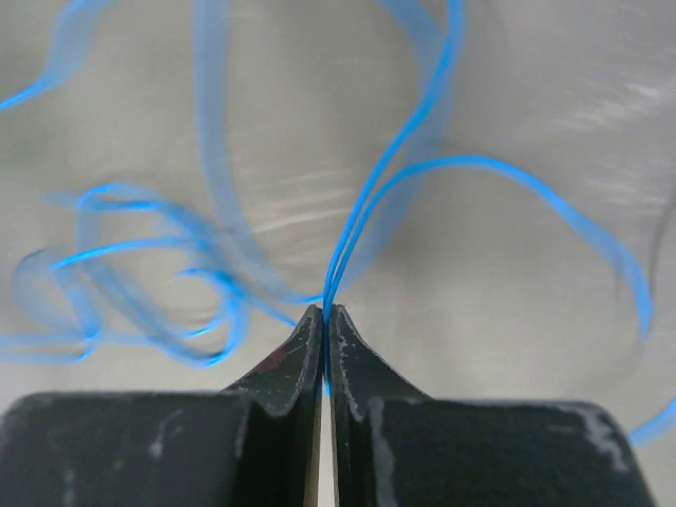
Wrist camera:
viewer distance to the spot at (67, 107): 17.5 cm.
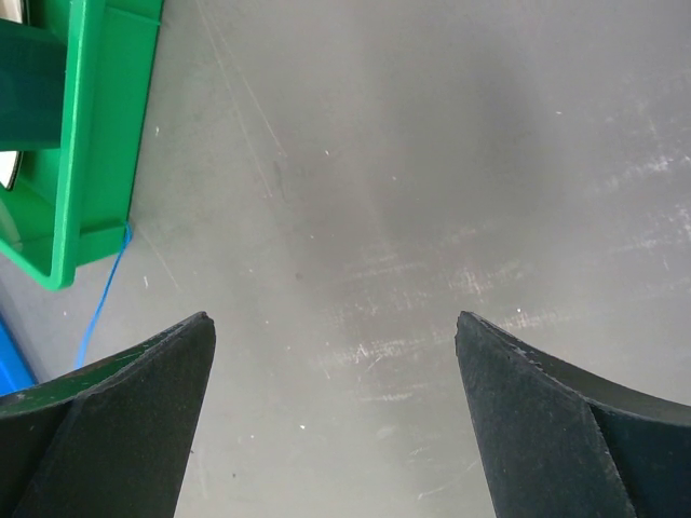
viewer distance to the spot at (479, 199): 21.4 cm.
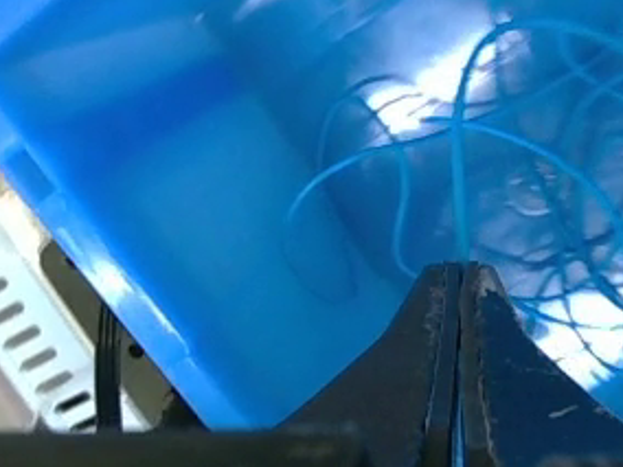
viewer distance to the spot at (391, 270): 30.4 cm.
